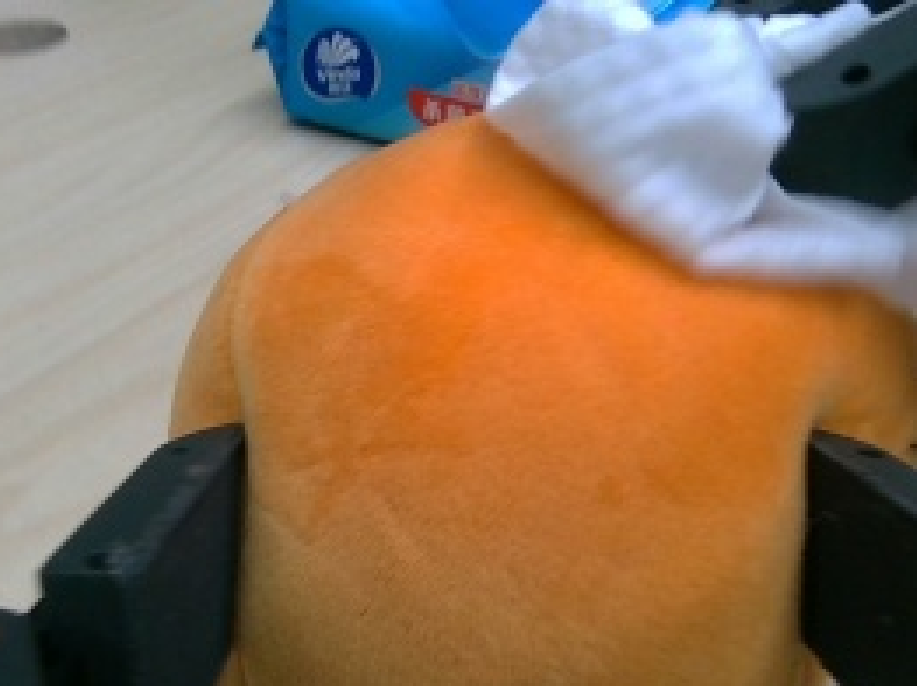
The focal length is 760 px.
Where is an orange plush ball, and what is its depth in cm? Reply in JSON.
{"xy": [530, 404], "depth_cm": 7.5}
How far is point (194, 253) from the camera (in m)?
0.265
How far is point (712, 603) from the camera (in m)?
0.075
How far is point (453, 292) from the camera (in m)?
0.078
